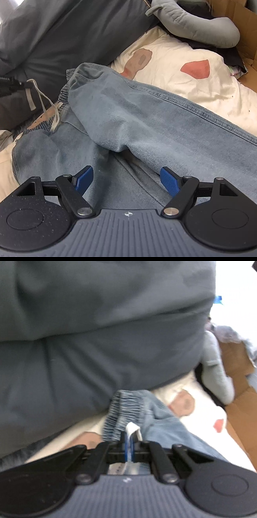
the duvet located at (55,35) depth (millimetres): 340
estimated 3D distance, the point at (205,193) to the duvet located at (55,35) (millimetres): 497
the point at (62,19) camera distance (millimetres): 313
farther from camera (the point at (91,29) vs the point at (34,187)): point at (91,29)
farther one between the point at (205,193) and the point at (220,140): point at (220,140)
